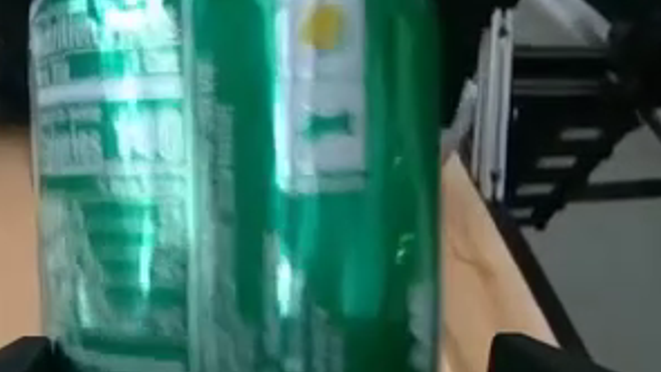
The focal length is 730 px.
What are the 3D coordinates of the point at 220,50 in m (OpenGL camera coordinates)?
(-0.014, 0.017, -0.093)

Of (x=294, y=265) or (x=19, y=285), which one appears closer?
(x=294, y=265)

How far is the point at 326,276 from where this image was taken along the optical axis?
95 millimetres

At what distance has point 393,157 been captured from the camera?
101 millimetres

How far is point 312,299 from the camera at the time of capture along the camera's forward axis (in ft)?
0.310

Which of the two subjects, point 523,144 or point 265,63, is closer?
point 265,63

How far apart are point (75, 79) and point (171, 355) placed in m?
0.039

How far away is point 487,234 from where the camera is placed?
61.5 cm

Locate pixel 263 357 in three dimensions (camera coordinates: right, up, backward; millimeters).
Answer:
(-9, -22, -92)

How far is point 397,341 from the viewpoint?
0.328ft

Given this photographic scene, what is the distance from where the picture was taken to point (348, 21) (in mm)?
98

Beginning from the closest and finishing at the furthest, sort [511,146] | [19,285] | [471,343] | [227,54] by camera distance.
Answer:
1. [227,54]
2. [19,285]
3. [471,343]
4. [511,146]

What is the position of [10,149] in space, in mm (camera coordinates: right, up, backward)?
(-239, 29, -517)

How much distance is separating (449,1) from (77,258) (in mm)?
76

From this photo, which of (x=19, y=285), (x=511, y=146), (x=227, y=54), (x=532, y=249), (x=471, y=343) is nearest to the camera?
(x=227, y=54)

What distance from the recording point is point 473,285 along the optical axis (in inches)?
22.53

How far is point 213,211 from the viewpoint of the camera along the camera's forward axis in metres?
0.092

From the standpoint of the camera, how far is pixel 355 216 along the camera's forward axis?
9.8 centimetres

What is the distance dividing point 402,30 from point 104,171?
44 mm

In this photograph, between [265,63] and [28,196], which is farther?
[28,196]

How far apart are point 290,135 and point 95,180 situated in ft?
0.086
